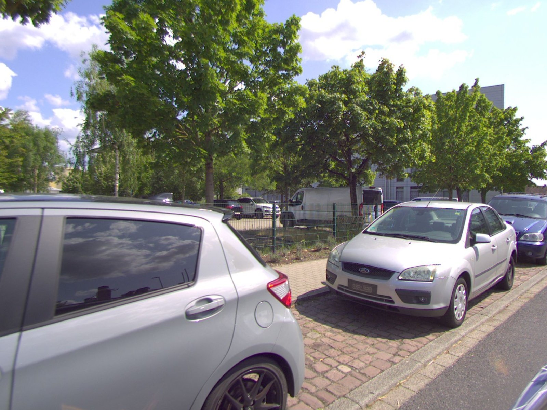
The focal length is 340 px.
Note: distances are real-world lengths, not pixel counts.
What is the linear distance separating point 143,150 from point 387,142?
25.6 feet

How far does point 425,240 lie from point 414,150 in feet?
28.5

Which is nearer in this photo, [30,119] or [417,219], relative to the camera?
[417,219]

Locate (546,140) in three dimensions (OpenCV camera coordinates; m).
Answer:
(22.98, -5.22, 28.09)

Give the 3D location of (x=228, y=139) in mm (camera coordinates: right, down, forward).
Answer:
(-956, -1342, 7180)

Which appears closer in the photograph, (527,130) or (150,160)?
(150,160)

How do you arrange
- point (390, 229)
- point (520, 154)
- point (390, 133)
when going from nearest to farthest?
point (390, 229)
point (390, 133)
point (520, 154)

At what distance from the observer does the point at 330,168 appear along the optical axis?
15.5m

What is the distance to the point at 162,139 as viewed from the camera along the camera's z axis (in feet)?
25.5

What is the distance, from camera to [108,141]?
22.4 m

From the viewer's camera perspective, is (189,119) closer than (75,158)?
Yes

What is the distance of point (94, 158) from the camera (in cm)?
2275

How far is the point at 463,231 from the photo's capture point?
4631 millimetres

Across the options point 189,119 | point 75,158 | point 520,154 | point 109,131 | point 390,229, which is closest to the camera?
point 390,229

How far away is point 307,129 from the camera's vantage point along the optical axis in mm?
11275

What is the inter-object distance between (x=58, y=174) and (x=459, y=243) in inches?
1534

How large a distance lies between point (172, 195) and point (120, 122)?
15.8ft

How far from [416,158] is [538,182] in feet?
79.7

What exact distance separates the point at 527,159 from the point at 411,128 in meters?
22.3

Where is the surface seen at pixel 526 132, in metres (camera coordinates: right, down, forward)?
(22.08, -6.11, 29.13)

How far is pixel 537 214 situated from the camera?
32.5 feet

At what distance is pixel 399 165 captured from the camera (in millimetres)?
13722

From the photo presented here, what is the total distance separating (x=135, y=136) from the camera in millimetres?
8177
